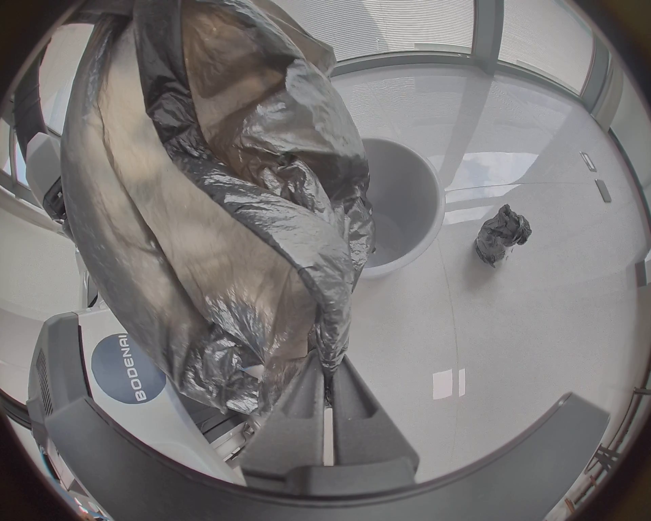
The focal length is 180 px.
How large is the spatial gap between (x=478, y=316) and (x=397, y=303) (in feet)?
0.692

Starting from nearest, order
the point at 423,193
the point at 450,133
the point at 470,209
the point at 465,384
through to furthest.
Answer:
the point at 423,193 < the point at 465,384 < the point at 470,209 < the point at 450,133

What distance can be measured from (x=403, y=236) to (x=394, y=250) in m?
0.039

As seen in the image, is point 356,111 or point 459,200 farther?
point 356,111

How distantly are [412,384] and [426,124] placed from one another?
2.656ft

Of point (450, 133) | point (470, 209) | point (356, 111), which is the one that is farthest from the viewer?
point (356, 111)

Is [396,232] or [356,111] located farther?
[356,111]

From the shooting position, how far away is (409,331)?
373 mm

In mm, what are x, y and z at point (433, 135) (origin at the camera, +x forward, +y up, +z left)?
(464, 431, -374)

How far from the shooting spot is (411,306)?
386mm

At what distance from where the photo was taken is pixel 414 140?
1.578 ft

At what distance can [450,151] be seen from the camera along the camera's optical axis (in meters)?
0.434

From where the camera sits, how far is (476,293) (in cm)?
34.1

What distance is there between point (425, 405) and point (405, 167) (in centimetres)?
51.3

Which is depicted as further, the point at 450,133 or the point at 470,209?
the point at 450,133

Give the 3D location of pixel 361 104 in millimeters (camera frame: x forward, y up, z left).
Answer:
(586, 661, -159)

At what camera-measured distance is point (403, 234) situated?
39.1cm

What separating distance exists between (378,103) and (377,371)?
950 mm

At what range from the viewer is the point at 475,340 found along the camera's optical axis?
31.7 centimetres

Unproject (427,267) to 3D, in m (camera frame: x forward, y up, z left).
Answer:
(0.395, -0.015, -0.251)

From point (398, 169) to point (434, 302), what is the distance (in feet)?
1.004

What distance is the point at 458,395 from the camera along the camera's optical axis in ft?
0.964

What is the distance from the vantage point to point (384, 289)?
1.361ft
